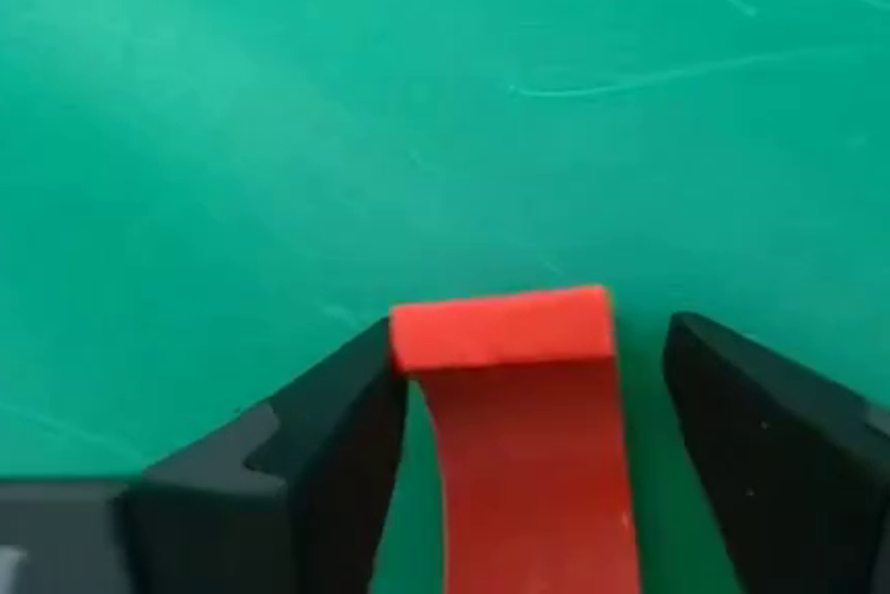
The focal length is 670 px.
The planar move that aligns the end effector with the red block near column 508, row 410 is 0.6 centimeters left and 0.2 centimeters down.
